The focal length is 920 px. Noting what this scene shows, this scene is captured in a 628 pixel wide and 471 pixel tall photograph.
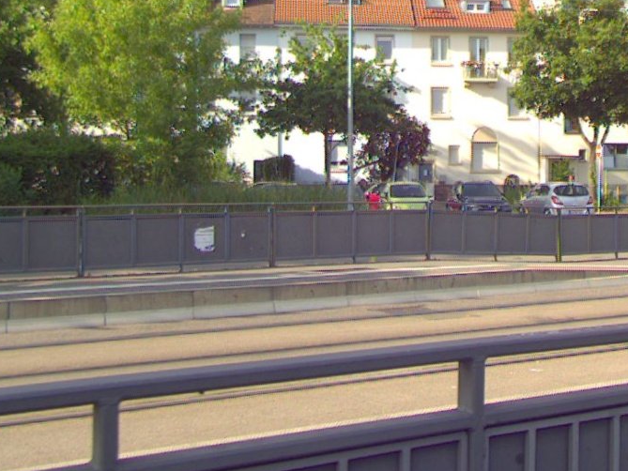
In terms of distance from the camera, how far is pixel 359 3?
53.7 metres

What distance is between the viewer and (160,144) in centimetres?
2505

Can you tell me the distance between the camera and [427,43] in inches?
2101

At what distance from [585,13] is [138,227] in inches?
1373

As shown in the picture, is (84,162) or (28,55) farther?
(28,55)

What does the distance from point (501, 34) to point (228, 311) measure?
150 feet

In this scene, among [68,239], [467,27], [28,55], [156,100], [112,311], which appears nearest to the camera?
[112,311]

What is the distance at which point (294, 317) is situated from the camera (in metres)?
10.6

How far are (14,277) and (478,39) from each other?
148 feet

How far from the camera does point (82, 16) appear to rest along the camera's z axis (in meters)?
25.6

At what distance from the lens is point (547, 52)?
142 feet

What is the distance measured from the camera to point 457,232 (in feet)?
52.5

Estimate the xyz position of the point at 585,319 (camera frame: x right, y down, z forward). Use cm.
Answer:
(298, 89, 1000)

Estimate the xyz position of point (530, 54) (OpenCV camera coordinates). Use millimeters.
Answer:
(10703, -8555, 44344)

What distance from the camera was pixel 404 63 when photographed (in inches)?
2094

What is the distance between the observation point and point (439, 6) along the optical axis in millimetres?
53566

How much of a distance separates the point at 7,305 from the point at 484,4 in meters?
48.1

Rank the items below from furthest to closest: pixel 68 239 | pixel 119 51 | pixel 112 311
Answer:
pixel 119 51 > pixel 68 239 > pixel 112 311

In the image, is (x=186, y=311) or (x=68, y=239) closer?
(x=186, y=311)

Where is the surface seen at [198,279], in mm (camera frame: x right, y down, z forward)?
(-1354, 491, 11318)

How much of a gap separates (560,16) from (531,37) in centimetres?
170

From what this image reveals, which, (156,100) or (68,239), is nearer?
(68,239)

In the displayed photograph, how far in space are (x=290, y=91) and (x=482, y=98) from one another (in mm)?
24612
